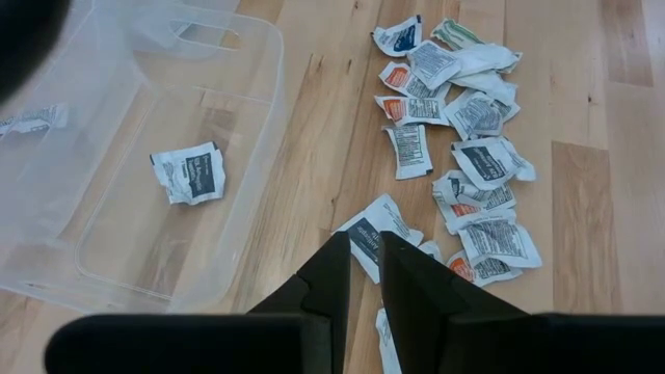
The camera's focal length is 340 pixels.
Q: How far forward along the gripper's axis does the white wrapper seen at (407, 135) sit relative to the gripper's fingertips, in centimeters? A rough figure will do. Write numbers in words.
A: Eighteen centimetres
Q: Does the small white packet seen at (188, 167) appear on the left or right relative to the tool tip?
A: Left
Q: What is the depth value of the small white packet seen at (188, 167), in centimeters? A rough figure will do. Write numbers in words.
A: Twenty-six centimetres
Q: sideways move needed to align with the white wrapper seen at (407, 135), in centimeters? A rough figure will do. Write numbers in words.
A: Right: five centimetres
